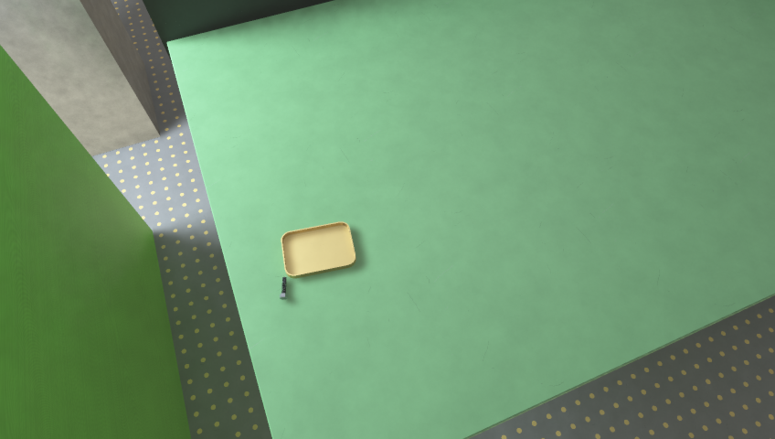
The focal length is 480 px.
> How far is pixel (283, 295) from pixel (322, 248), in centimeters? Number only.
12
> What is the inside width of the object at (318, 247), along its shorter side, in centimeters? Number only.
9
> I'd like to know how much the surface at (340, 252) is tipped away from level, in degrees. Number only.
0
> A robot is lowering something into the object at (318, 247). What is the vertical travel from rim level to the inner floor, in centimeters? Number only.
1
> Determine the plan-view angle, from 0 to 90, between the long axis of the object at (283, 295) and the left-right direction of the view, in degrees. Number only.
86
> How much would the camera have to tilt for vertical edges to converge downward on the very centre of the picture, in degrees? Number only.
32
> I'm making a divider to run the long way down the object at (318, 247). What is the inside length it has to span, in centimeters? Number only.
13
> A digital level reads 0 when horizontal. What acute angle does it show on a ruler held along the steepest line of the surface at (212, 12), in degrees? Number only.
90
